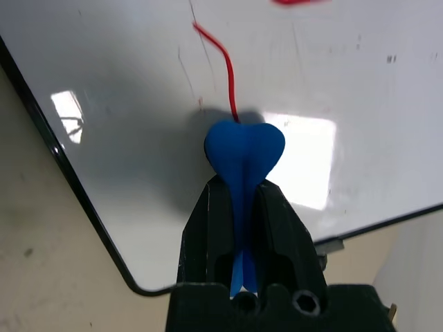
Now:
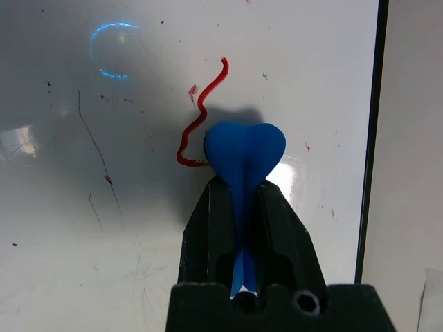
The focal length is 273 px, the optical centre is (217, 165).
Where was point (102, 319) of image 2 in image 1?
[173, 217]
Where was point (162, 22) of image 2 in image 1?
out of view
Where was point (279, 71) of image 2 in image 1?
out of view
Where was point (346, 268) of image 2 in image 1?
[420, 160]
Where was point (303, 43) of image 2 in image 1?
out of view
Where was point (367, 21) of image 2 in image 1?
out of view
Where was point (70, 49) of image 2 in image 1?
out of view
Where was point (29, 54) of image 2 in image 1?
out of view
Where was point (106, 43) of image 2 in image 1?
out of view
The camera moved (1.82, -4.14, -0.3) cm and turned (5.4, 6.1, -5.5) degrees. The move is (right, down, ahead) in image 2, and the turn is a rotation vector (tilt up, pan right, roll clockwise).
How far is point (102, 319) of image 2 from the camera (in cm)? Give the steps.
Same point in image 1: (173, 217)
Lens distortion: small
With the camera's turn undone = (173, 217) rotated by (-5.4, -6.1, 5.5) degrees = (135, 240)
Disparity in y = 240 - 319 = -79 px
Pixels from centre = 240 - 165 = 75 px
Depth = (focal length * move down - pixels from centre * move ahead) / disparity = (273 * (-4.14) - 75 * (-0.3)) / (-79) = (-1130.22 - (-22.5)) / (-79) = -1107.72 / (-79) = 14.0 cm
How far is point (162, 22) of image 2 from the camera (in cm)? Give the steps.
Same point in image 1: out of view, so can't triangulate
Depth ~ 10.2 cm
